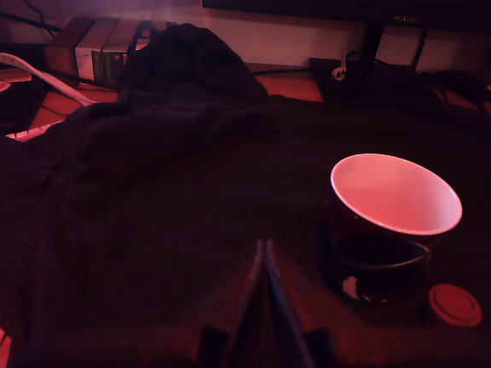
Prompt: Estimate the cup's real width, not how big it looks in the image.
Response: 0.071 metres

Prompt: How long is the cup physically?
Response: 0.103 metres

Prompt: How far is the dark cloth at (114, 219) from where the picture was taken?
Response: 0.302 metres

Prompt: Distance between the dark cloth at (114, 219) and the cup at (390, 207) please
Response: 0.213 metres

